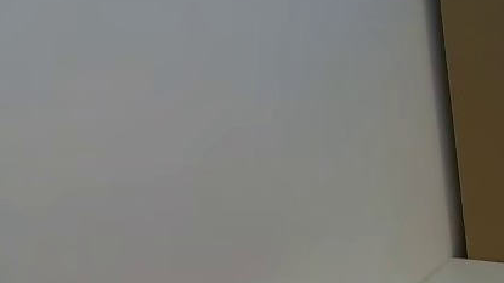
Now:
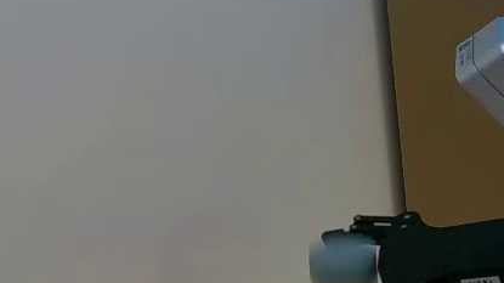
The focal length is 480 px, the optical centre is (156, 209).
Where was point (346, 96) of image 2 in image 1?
[397, 84]
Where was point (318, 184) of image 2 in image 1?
[370, 175]
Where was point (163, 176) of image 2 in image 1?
[214, 171]
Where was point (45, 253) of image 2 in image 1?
[102, 249]
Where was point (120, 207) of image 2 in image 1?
[173, 202]
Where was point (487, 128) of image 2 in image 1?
out of view
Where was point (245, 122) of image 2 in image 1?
[295, 113]
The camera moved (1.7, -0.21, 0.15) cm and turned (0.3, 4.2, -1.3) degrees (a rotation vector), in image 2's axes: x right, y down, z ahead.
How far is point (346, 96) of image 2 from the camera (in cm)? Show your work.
In image 1: (397, 84)
Lens distortion: small
Without the rotation = (397, 84) rotated by (-0.3, -4.2, 1.3) degrees = (357, 96)
Shift in x = 357 − 346 = 11 px
Pixels from centre = 357 − 156 = 201 px
Depth = (focal length × move right − pixels from centre × move ahead) ÷ shift = (480 × 1.7 − 201 × 0.15) ÷ 11 = (816 − 30.15) ÷ 11 = 785.85 ÷ 11 = 71.4 cm
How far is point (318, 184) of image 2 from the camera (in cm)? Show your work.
In image 1: (370, 175)
Lens distortion: small
Without the rotation = (370, 175) rotated by (-0.3, -4.2, 1.3) degrees = (330, 183)
Shift in x = 330 − 318 = 12 px
Pixels from centre = 330 − 156 = 174 px
Depth = (focal length × move right − pixels from centre × move ahead) ÷ shift = (480 × 1.7 − 174 × 0.15) ÷ 12 = (816 − 26.1) ÷ 12 = 789.9 ÷ 12 = 65.8 cm
